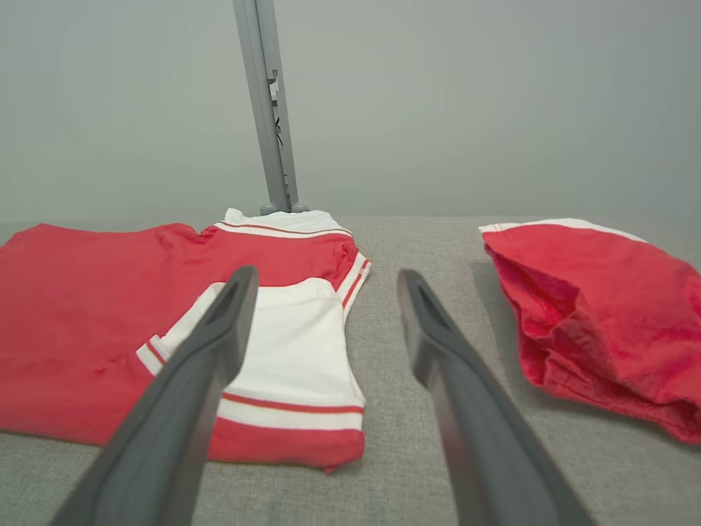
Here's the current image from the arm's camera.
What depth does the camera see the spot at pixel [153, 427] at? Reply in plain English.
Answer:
Relative to the camera, the spot at pixel [153, 427] sits at a depth of 0.060 m.
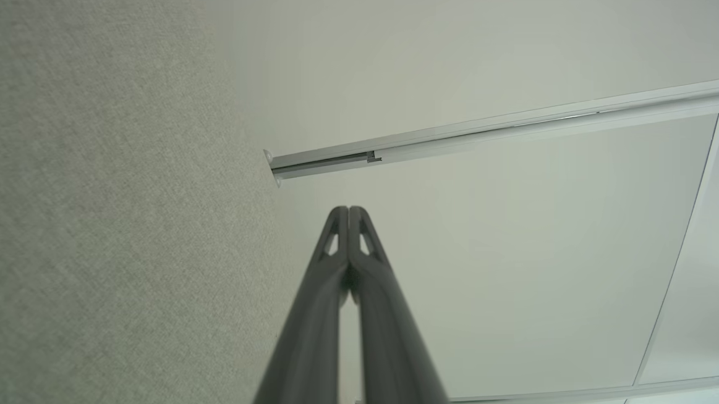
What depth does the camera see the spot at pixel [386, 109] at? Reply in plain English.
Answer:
Relative to the camera, the spot at pixel [386, 109] sits at a depth of 0.674 m.
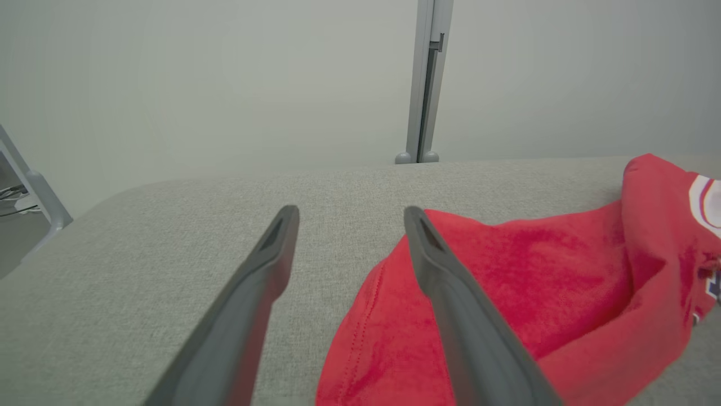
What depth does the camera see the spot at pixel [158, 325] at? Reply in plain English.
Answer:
Relative to the camera, the spot at pixel [158, 325] sits at a depth of 0.187 m.
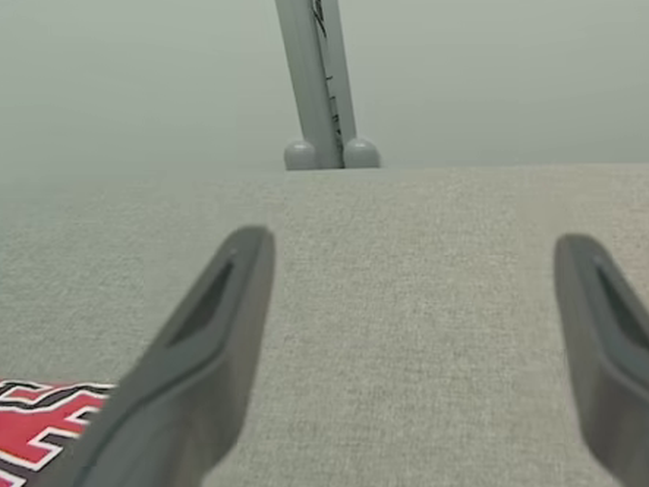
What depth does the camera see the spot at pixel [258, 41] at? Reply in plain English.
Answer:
Relative to the camera, the spot at pixel [258, 41] sits at a depth of 0.776 m.
